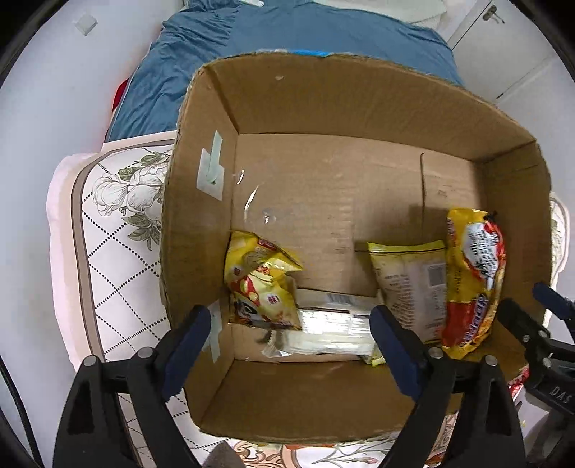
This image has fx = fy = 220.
Let me know the depth of the surface at (279, 157).
20.4 centimetres.
is the quilt located at (119, 245) further away than 40 centimetres from cam
(yes/no)
No.
Compute the depth of the open box located at (359, 108) in camera coordinates.
15.8 centimetres.
